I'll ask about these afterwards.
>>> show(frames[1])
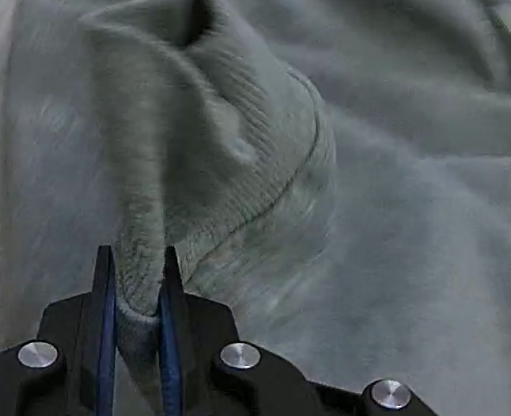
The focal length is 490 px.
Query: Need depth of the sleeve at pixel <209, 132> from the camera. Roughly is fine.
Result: 14 centimeters.
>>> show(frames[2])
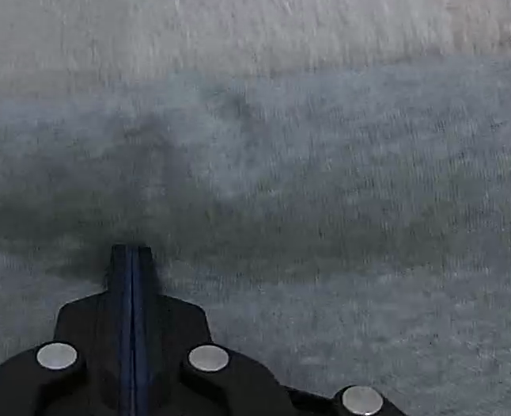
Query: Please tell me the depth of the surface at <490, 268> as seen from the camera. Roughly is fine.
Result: 12 centimeters.
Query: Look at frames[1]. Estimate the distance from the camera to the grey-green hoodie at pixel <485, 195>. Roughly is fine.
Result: 21 centimeters.
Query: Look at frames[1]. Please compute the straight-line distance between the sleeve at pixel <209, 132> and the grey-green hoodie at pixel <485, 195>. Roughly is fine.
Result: 14 centimeters.
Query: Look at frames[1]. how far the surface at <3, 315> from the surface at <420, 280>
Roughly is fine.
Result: 17 centimeters.
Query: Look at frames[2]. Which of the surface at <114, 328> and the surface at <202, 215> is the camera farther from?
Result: The surface at <202, 215>.
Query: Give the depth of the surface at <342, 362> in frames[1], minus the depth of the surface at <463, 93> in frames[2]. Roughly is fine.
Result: 7 centimeters.
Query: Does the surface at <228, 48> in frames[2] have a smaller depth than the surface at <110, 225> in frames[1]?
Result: Yes.
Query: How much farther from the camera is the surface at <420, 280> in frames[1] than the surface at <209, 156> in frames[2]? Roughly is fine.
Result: 8 centimeters.
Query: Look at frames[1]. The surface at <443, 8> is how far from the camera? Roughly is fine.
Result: 21 centimeters.
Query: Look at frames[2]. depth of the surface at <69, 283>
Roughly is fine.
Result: 12 centimeters.
